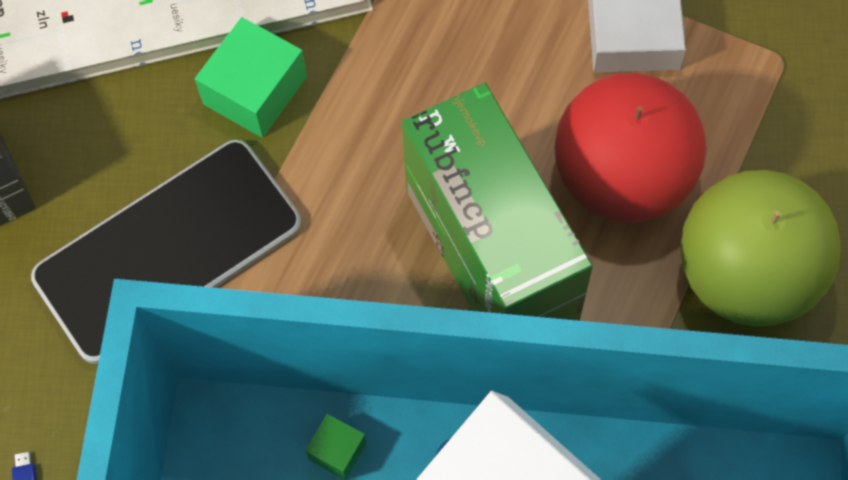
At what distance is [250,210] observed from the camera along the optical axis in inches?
33.64

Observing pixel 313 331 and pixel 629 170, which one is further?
pixel 629 170

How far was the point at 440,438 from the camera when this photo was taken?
810 mm

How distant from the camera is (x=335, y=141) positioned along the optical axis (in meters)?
0.88

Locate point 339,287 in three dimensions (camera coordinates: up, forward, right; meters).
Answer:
(-0.026, 0.845, -0.047)

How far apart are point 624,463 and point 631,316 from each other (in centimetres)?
8.3

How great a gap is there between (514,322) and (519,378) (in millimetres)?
60

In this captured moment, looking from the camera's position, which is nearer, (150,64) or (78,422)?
(78,422)

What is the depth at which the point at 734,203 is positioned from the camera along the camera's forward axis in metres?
0.78

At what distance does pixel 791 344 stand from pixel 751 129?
206 mm

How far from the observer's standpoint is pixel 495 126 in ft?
2.55

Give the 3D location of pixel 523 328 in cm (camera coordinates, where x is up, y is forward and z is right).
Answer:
(-4.1, 70.9, 4.6)

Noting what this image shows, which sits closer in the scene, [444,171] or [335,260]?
[444,171]

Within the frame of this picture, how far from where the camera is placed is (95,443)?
0.69m

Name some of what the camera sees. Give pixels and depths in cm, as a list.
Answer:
- box [492,211]: 76.1 cm
- plug [23,467]: 80.8 cm

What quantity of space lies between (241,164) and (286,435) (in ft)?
0.52

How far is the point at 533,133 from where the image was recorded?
2.880ft

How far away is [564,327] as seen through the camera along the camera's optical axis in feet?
2.33
